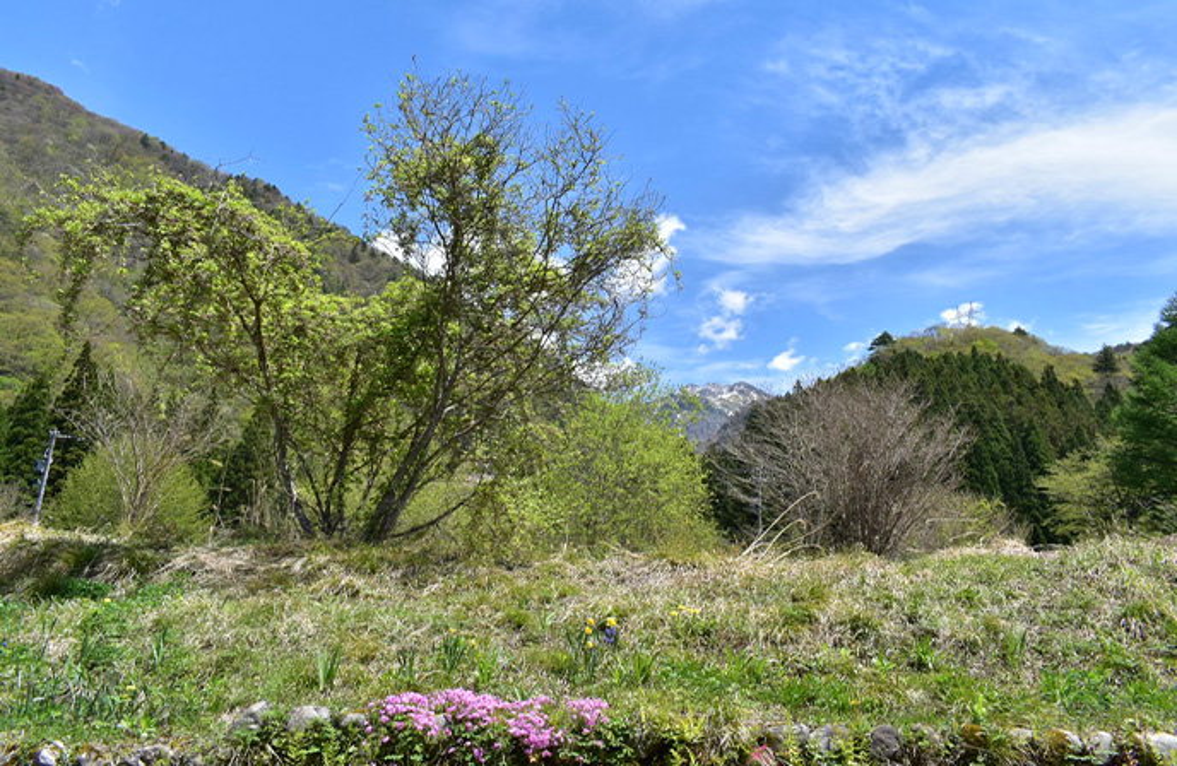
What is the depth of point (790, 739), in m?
2.652
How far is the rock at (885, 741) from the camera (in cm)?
260.9
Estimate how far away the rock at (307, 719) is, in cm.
278.3
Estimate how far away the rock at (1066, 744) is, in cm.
255.9
